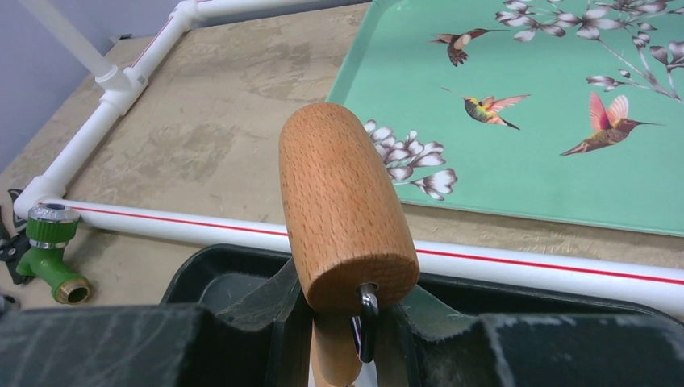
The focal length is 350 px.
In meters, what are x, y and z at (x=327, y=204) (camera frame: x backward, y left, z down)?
(-0.082, 0.005, 0.001)

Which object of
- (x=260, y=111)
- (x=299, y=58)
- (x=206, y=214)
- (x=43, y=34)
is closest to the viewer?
(x=206, y=214)

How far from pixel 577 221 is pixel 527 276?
5.9 cm

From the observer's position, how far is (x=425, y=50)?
1.205 ft

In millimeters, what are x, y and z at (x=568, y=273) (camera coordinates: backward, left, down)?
(-195, -123, 42)

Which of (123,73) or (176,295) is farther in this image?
(123,73)

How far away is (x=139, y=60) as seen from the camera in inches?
19.85

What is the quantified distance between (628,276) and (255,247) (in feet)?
0.790

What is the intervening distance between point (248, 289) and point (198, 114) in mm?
262

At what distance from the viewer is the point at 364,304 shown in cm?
7.9

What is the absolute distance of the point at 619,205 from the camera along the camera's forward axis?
0.228m

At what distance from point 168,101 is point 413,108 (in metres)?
0.342

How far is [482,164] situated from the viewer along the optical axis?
275mm

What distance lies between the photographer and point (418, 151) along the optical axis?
11.80 inches

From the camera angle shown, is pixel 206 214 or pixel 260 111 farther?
pixel 260 111

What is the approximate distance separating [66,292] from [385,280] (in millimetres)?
353

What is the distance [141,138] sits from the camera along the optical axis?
446 millimetres

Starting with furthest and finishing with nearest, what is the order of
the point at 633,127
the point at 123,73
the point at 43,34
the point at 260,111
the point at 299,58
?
the point at 43,34
the point at 123,73
the point at 299,58
the point at 260,111
the point at 633,127

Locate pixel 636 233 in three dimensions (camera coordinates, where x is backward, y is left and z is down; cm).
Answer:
(-21.8, -18.2, 2.2)

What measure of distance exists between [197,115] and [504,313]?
401mm

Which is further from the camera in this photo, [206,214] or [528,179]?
[206,214]

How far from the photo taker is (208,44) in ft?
1.741

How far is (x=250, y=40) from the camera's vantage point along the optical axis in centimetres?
49.8
